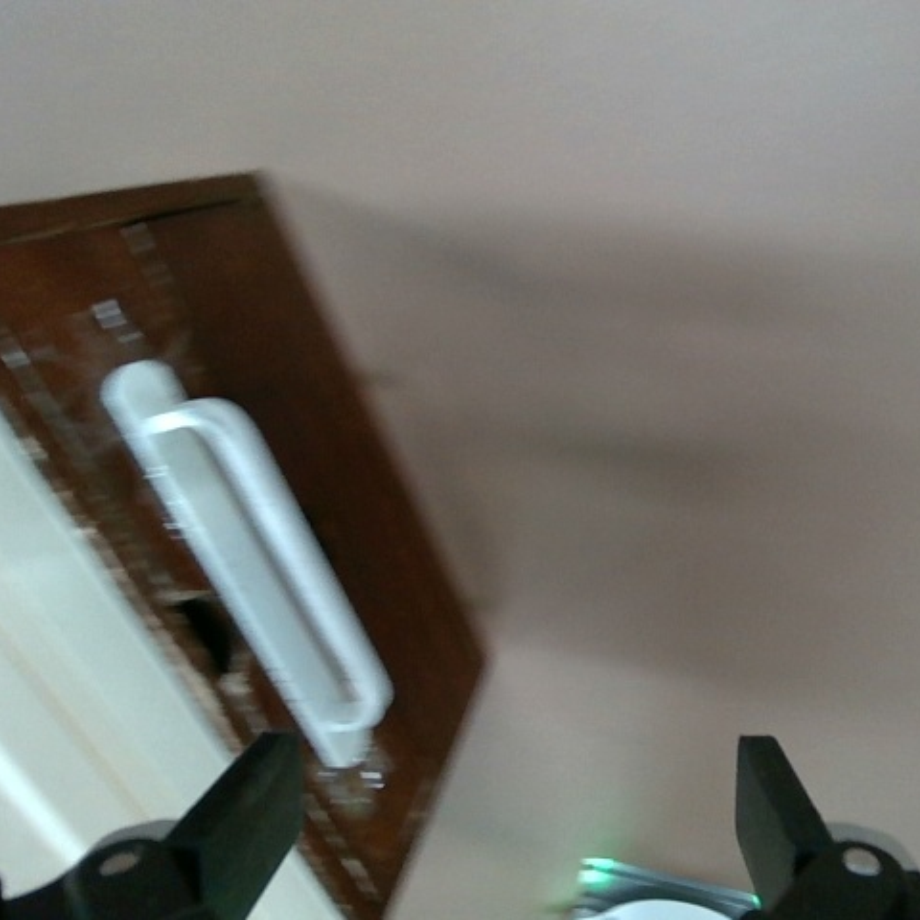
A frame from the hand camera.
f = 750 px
### How far ahead of the fingertips is the white bar handle at x=211, y=470, measured along the gripper's pointing direction? Measure in millimeters.
~161 millimetres.

### The white bar handle at x=211, y=470: left or right of the hand?
Left.

